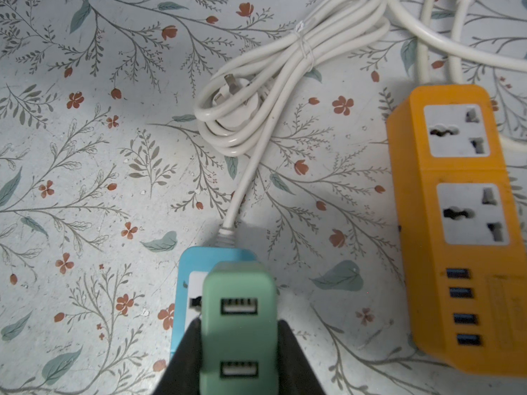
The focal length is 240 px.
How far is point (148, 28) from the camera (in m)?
0.228
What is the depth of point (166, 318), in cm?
16.8
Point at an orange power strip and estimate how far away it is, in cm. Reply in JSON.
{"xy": [473, 305], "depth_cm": 12.8}
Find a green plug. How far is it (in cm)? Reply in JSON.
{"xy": [239, 332], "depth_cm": 7.9}
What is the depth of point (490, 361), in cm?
12.2
